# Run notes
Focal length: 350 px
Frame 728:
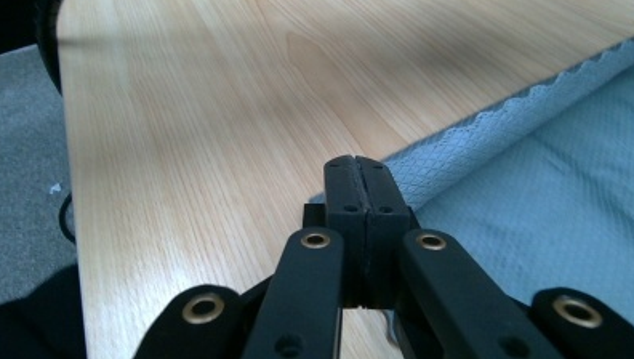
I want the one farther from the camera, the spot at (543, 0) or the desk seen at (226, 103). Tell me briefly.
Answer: Probably the spot at (543, 0).
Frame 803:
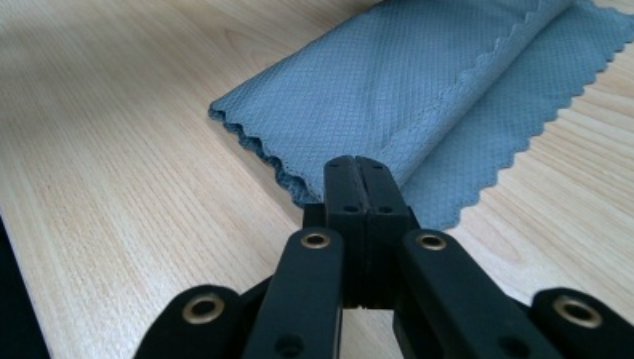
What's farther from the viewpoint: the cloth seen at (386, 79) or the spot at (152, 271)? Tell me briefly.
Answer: The cloth seen at (386, 79) is the farther one.
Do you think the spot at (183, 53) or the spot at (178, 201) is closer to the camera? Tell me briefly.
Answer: The spot at (178, 201) is nearer.
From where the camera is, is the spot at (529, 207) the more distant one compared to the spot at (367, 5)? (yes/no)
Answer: no
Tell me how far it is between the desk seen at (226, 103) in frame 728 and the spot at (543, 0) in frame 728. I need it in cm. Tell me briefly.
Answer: approx 25.0cm
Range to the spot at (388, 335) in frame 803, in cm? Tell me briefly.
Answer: The depth is 10.9cm.
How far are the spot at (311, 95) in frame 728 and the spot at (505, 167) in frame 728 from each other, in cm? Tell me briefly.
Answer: Roughly 10.6cm.
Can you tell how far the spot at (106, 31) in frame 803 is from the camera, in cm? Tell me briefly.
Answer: About 22.3cm from the camera.
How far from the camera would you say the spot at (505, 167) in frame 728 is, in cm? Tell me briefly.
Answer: Roughly 16.3cm from the viewpoint.
